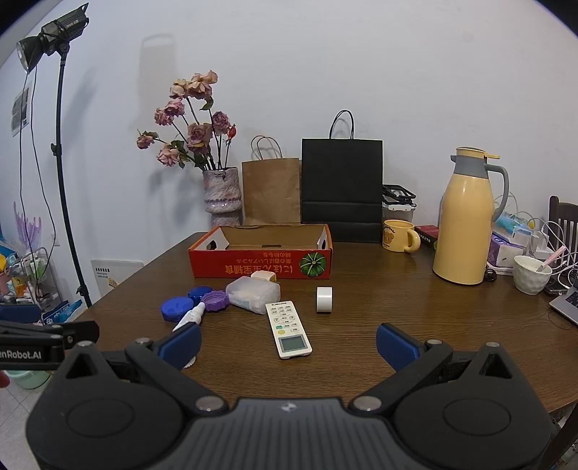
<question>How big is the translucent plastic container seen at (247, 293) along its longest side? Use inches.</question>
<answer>3.9 inches</answer>
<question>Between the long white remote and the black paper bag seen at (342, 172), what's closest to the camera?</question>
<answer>The long white remote</answer>
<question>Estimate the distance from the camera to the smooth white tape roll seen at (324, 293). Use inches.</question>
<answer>17.7 inches</answer>
